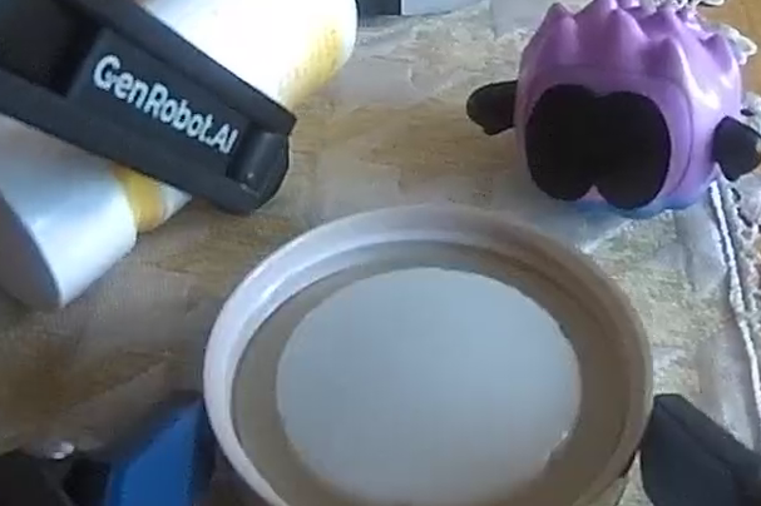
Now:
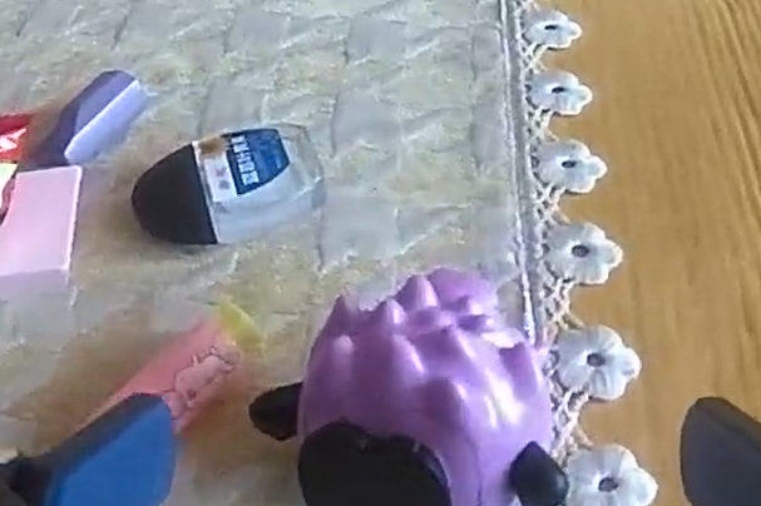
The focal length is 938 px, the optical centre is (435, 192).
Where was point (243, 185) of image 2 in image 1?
out of view
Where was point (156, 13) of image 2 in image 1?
out of view
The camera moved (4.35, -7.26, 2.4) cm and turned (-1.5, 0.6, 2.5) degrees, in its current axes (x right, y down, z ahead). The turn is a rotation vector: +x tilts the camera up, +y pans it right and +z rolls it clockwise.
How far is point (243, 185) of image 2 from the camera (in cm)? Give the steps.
In image 1: out of view, so can't triangulate
Estimated depth ≈ 24.8 cm
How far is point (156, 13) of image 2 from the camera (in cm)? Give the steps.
In image 1: out of view, so can't triangulate
Estimated depth ≈ 33.8 cm
